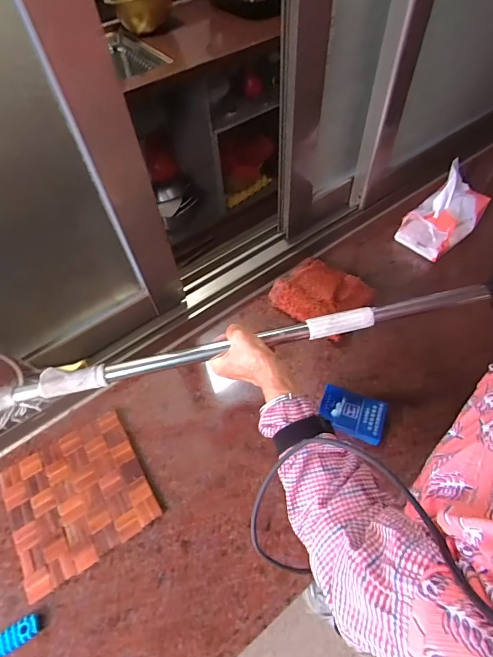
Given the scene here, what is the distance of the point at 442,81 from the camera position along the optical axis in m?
0.694

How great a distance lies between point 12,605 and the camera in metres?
0.433

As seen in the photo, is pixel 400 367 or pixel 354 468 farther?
pixel 400 367

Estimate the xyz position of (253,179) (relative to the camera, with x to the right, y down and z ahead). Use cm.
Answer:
(3.4, -74.8, 186.9)

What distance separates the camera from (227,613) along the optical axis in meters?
0.420

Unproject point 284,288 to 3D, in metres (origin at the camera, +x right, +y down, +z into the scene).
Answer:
(0.065, -0.069, 0.635)

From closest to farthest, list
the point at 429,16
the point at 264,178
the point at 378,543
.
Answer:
1. the point at 378,543
2. the point at 429,16
3. the point at 264,178

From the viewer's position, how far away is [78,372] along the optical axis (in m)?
0.446

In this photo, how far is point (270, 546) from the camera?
1.509ft

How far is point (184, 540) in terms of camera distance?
1.511ft

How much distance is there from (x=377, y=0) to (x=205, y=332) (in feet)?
1.709

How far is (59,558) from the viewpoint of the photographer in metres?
0.452

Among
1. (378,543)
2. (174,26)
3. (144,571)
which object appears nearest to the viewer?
(378,543)

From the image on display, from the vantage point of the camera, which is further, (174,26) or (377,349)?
(174,26)

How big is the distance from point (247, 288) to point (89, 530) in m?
0.425

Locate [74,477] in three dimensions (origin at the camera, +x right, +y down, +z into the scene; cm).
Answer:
(-23.3, 20.2, 50.4)

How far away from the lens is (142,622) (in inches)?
16.53

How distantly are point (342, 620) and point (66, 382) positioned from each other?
1.194 ft

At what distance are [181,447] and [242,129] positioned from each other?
4.907 feet

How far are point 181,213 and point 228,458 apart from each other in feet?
4.961

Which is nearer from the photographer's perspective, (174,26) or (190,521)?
(190,521)

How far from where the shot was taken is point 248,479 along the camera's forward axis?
19.49 inches

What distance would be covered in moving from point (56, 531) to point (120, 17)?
174.8 centimetres
